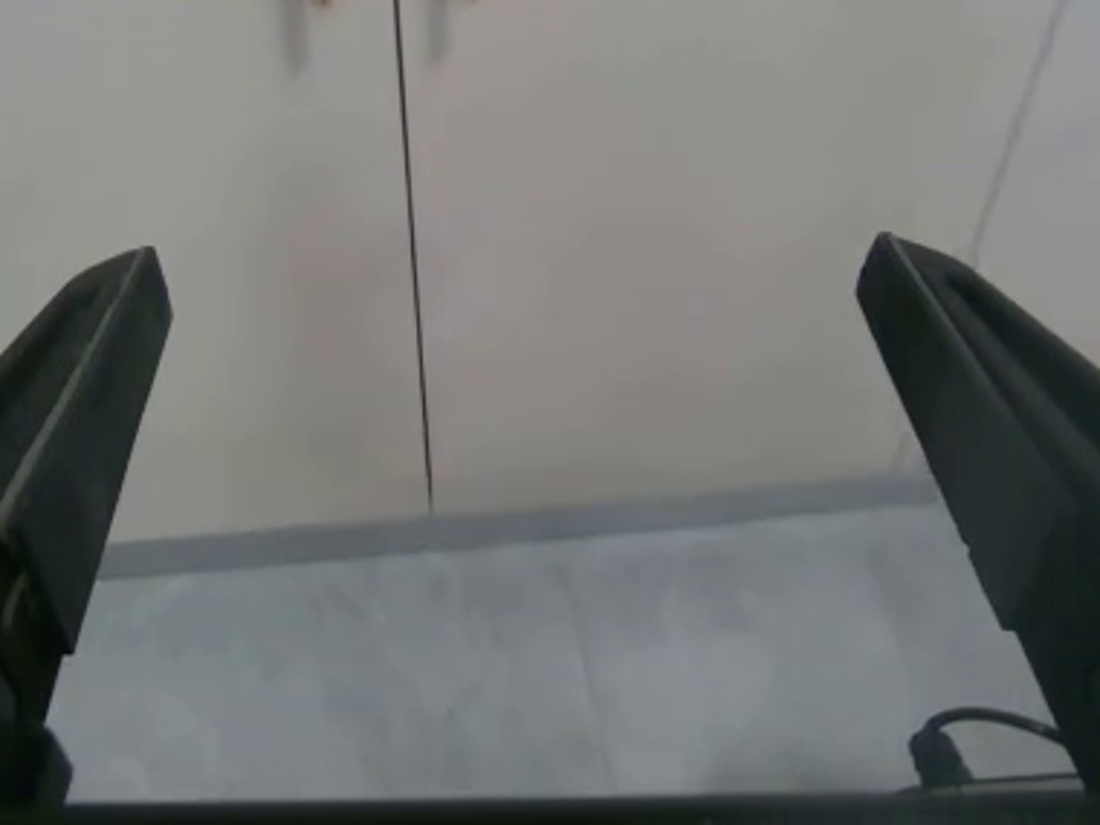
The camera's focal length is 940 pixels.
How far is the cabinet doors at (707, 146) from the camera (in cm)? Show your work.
True size ≈ 41.0 cm
Opposite edges: (415, 146), (1005, 146)
Size in the image = 1005 - 415 = 590 px
Depth = focal length × true size / size in the image = 940 × 41.0 / 590 = 65.3 cm
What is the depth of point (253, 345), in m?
0.686
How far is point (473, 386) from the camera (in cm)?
74.0
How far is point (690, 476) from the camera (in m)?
0.838
